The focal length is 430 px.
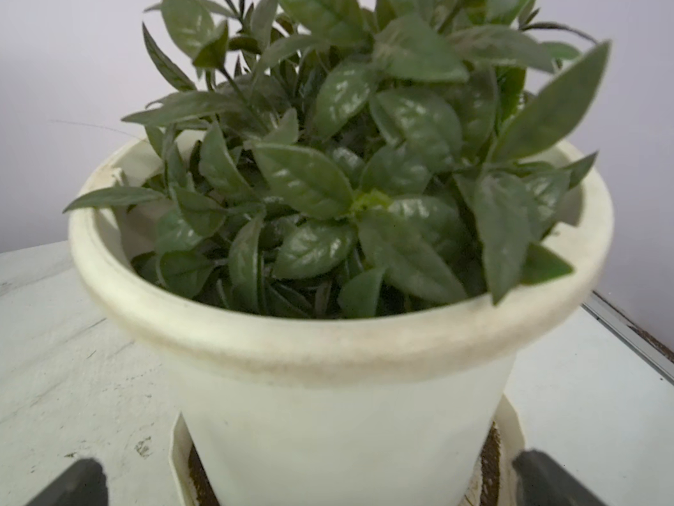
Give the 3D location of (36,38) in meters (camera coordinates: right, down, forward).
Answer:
(-0.238, -0.158, 0.313)

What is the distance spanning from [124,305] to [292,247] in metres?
0.04

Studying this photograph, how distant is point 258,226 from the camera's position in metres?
0.11

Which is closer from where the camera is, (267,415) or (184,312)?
(184,312)

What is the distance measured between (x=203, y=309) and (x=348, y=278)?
1.41 inches

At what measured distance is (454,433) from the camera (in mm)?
131

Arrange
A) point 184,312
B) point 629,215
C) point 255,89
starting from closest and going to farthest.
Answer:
point 184,312, point 255,89, point 629,215

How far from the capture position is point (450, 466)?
14.6cm

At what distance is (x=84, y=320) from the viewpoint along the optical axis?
0.967ft

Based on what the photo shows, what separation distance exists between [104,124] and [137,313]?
1.097 feet

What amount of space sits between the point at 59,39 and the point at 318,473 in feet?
1.19

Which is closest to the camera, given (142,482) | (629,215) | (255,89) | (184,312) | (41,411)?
(184,312)

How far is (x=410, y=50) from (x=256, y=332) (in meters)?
0.06

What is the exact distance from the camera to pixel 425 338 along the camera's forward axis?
3.33 inches

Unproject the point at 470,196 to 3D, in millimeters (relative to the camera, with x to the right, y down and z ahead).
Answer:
(29, -12, 97)

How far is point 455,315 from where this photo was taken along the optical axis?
8.7 centimetres

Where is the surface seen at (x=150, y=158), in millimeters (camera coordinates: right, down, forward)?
(-74, -35, 163)

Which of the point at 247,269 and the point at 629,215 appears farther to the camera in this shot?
the point at 629,215

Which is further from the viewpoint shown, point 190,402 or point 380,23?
point 190,402

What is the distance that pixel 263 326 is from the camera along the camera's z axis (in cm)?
8.5

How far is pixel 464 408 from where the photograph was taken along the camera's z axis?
0.406ft

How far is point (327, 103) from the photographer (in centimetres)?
10.7
